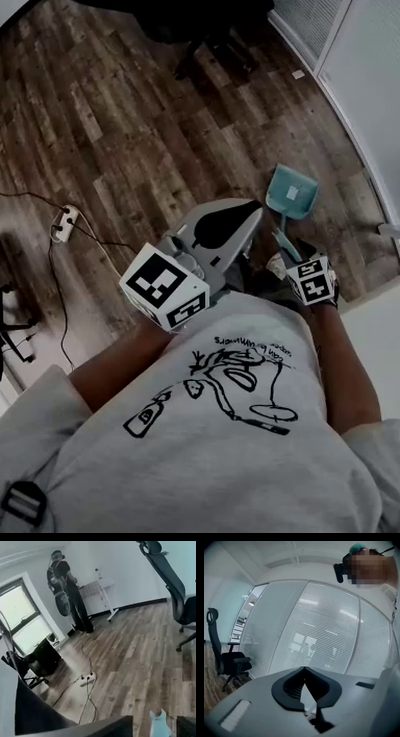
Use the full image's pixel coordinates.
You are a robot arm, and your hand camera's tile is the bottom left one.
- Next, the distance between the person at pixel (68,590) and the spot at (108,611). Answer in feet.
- 4.1 feet
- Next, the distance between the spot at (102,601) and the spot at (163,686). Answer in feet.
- 9.5 feet
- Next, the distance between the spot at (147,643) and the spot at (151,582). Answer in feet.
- 5.6 feet
